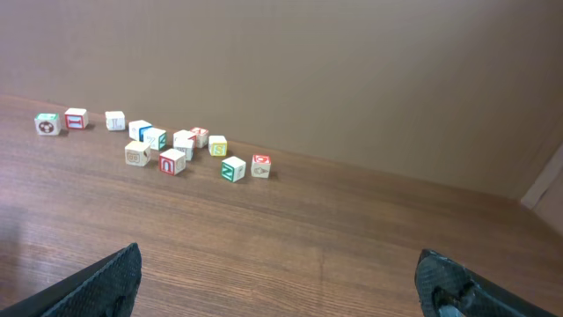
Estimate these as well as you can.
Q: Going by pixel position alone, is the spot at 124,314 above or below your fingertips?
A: Below.
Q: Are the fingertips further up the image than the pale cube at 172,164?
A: No.
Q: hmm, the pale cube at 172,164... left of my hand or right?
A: Left.
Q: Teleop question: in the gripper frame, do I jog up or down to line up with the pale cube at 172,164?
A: Down.
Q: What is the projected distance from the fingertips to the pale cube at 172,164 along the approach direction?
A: 33cm.
